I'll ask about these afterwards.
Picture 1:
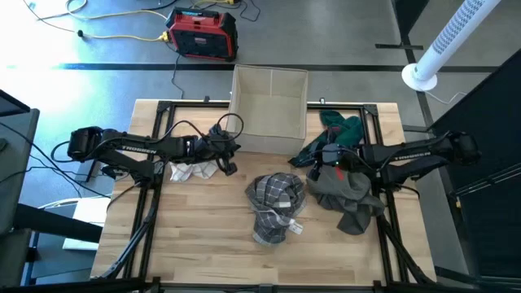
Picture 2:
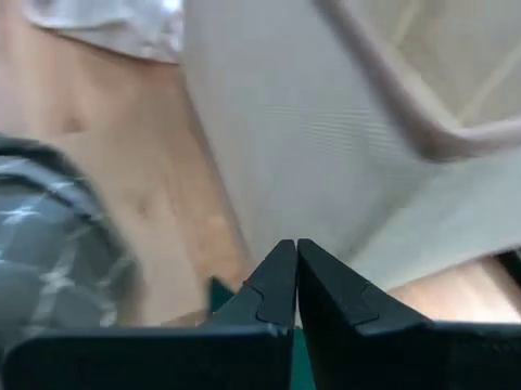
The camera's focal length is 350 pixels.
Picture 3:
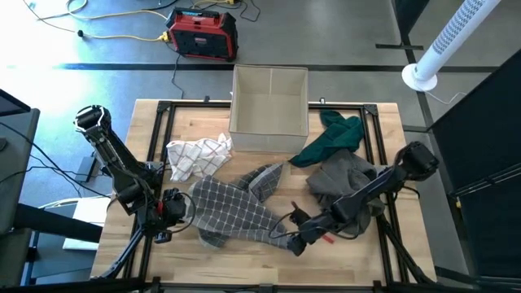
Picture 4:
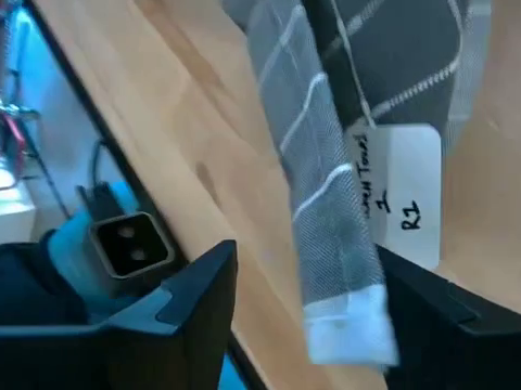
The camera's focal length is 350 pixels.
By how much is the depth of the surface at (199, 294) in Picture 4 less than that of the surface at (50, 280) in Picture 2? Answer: 9.3 cm
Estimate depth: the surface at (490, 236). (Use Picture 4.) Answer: Approximately 12.6 cm
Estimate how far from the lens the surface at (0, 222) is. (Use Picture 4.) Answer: Approximately 266.3 cm
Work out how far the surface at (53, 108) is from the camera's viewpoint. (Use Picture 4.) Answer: Approximately 234.2 cm
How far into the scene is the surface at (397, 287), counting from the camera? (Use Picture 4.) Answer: Approximately 7.6 cm
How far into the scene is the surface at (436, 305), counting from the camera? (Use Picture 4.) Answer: Approximately 6.4 cm
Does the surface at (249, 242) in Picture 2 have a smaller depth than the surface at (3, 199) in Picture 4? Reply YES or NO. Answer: YES
